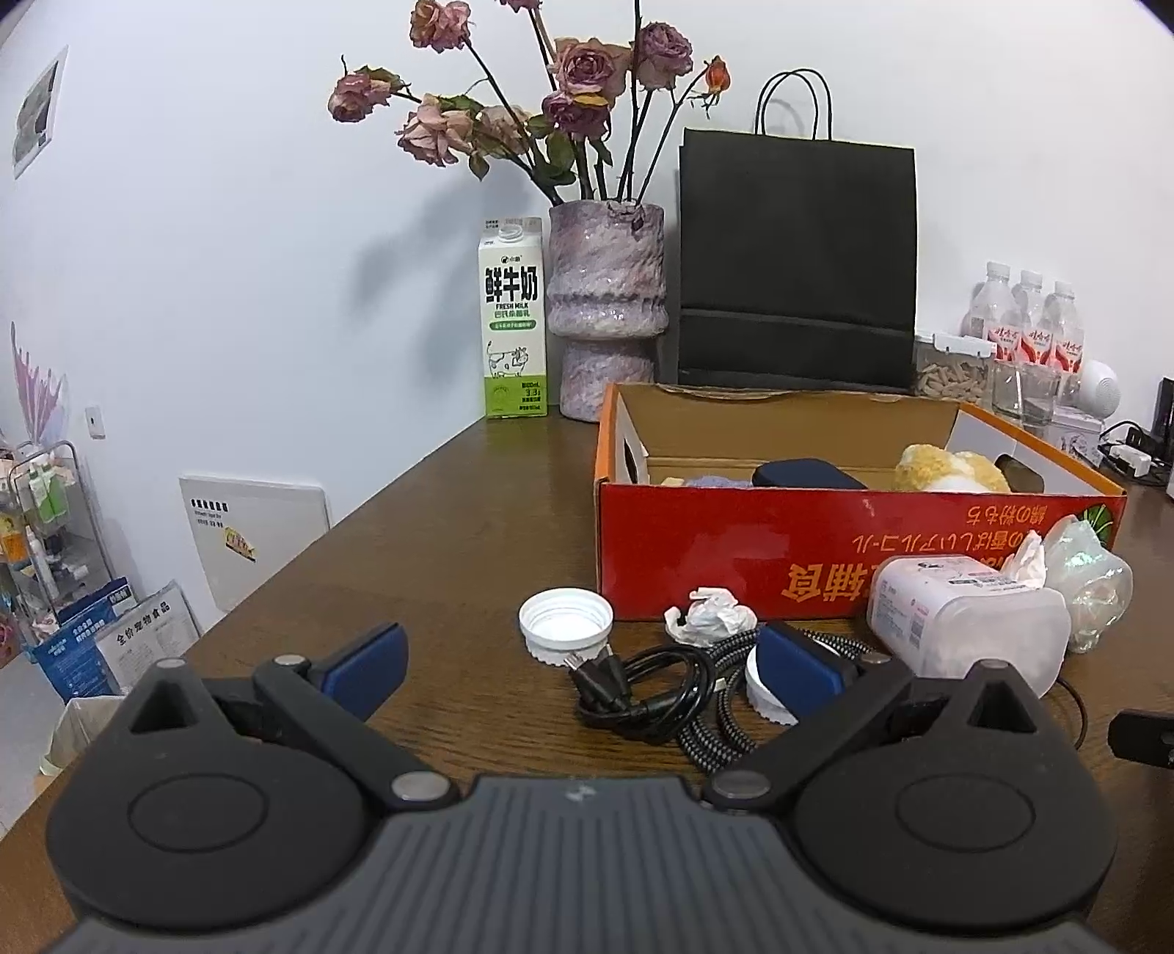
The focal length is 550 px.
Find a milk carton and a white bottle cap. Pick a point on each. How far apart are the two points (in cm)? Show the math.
Milk carton: pixel (511, 279), depth: about 57.6 cm
White bottle cap: pixel (560, 621), depth: about 23.3 cm
Gap across the image: about 29.9 cm
Depth gap = 57.6 - 23.3 = 34.3 cm
Total distance = sqrt(gap across the image^2 + depth gap^2) = sqrt(29.9^2 + 34.3^2) = 45.5 cm
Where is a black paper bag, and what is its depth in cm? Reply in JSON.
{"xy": [797, 233], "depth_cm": 48.6}
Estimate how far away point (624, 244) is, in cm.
51.7
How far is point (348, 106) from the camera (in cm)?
42.9
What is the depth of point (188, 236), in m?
0.742
